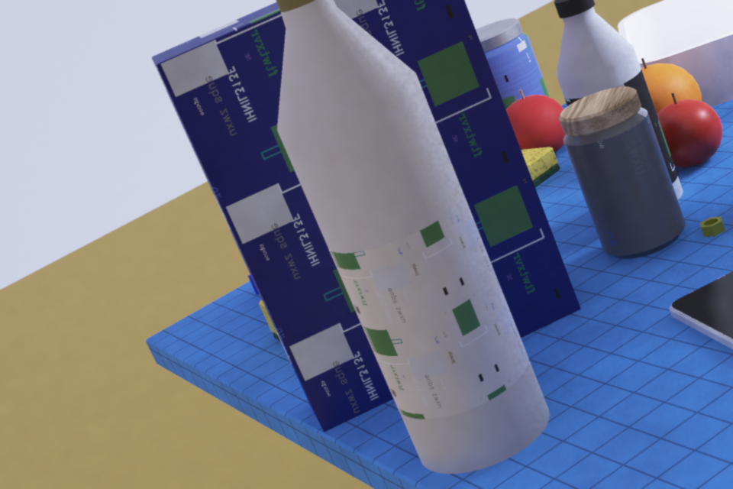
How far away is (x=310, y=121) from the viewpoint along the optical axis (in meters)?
0.741

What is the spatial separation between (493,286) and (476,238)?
0.103 ft

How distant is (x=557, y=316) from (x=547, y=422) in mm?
150

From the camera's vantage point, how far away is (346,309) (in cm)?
92.2

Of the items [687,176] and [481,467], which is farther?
[687,176]

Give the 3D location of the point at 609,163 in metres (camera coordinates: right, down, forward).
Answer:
(0.180, -0.060, 0.977)

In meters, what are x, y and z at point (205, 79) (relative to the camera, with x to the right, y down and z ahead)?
(-0.105, -0.108, 0.865)

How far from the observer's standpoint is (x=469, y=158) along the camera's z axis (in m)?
0.917

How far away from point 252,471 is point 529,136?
1697mm

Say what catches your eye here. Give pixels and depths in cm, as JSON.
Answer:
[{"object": "jar", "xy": [621, 173], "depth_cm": 97.9}, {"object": "bottle", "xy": [405, 242], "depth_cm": 75.7}]

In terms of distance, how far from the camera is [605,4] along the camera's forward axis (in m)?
5.875

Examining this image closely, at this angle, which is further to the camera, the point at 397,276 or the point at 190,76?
the point at 190,76

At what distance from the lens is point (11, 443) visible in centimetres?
360.6

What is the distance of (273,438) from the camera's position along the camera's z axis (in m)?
2.954

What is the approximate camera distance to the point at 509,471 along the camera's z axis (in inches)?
30.98

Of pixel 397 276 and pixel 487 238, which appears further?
pixel 487 238

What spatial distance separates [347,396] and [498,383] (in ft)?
0.572

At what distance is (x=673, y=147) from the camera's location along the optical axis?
44.18 inches
